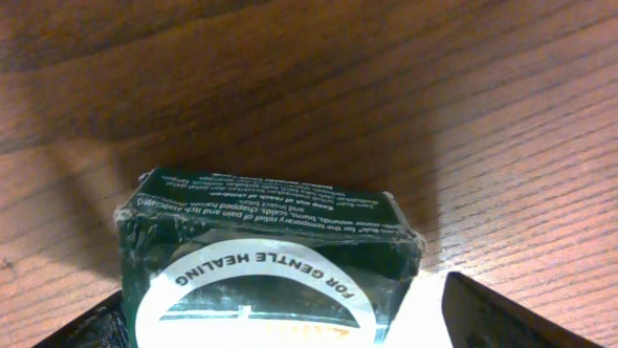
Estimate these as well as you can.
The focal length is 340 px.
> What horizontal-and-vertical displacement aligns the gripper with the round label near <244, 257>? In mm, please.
left 7, up 30
